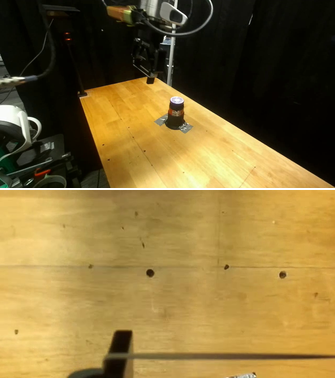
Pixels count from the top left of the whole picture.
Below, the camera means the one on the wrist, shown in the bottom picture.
What is the depth value of pixel <138, 315>? (in centimeters) Round it.
Answer:
46
From the camera, how far is pixel <273, 289>? (in centimeters) Round it.
Answer:
47
camera to pixel <198, 192> distance pls
(in centimeters) Round it.
Answer:
45
does pixel <262, 251> exceed 110 cm in distance from the camera
(Y/N)
Answer:
N
Does the gap between the lens and pixel <121, 214> exceed 100 cm? (Y/N)
Answer:
N
For this image, determine the depth of pixel <284, 219>. (in centimeters) Round it.
Answer:
46
How far does pixel <101, 202> lie from the point of view of this shot? (in centimeters) Round it.
Answer:
44
